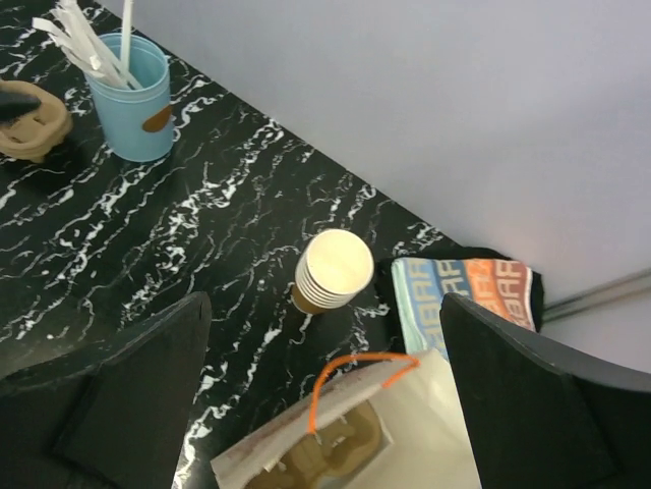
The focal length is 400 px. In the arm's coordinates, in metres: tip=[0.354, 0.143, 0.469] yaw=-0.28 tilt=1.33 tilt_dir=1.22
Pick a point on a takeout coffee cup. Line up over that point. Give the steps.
Takeout coffee cup: at (336, 264)
Spot straight below the gripper: (234, 402)
Offset right in the picture ≈ 0.099 m
Offset up in the picture ≈ 0.153 m
Picture right, in the arm's axes = (cos(yaw), sin(yaw)) = (cos(-0.28), sin(-0.28)) = (0.961, -0.276)
Picture up, in the arm's axes = (-sin(yaw), cos(yaw)) = (0.276, 0.961)
Move = offset right × picture right + offset up × picture up = 0.099 × (0.961, -0.276) + 0.153 × (0.276, 0.961) = (0.137, 0.120) m
New position = tip + move = (0.354, 0.143) + (0.137, 0.120) = (0.491, 0.263) m
Distance to move = √(0.137² + 0.120²) = 0.182 m
Lined up before the move (within 0.02 m)? 0.182 ≥ 0.02, so no
